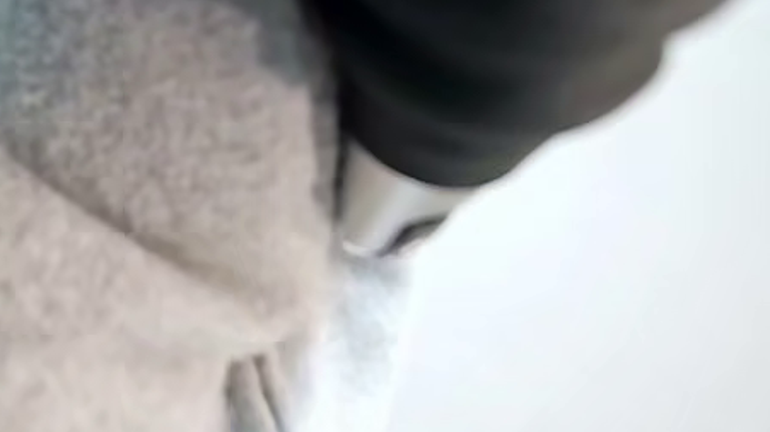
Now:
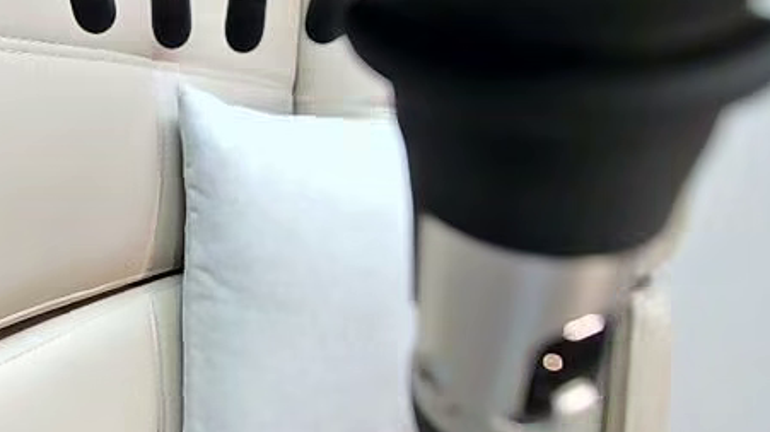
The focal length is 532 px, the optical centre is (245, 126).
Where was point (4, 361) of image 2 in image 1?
out of view
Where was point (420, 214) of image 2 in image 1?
on the gripper
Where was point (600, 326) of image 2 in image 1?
on the gripper
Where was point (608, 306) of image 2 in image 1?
on the gripper
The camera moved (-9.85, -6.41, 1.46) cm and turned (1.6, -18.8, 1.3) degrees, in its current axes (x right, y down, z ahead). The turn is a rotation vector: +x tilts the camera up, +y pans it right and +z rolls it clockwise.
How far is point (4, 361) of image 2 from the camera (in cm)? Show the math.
In image 1: out of view, so can't triangulate
Depth ≈ 37.2 cm
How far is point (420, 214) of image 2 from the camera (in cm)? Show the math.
In image 1: it moves with the camera, so can't triangulate
Depth ≈ 6.9 cm
